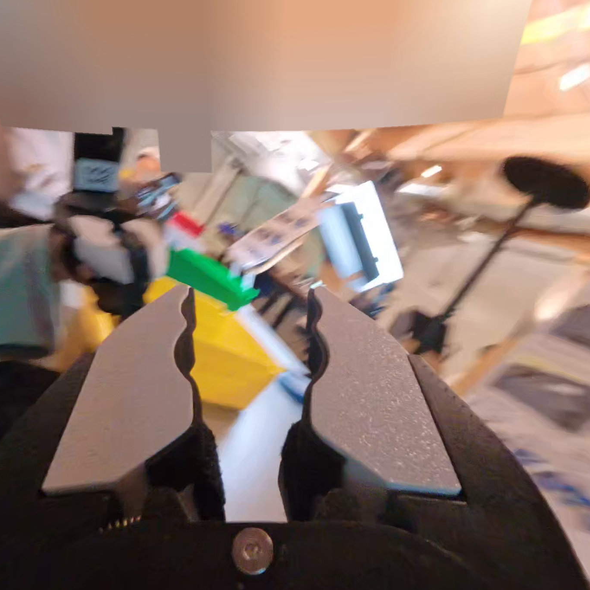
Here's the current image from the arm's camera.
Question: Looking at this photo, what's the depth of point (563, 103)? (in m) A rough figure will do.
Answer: 3.4 m

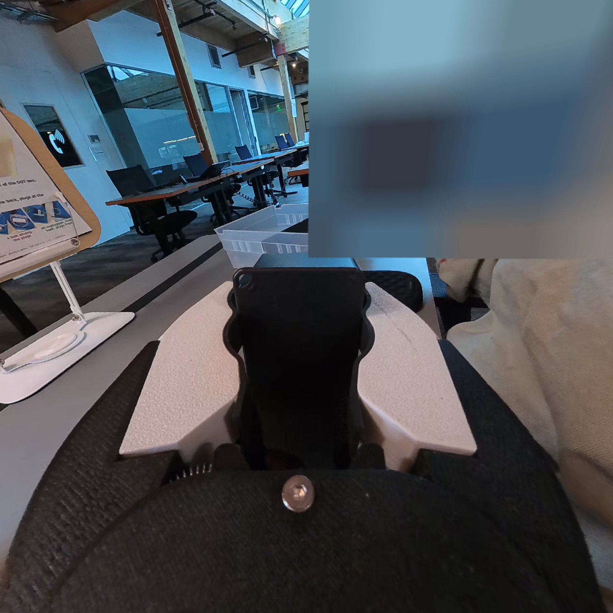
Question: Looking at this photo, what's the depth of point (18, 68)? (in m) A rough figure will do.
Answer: 3.6 m

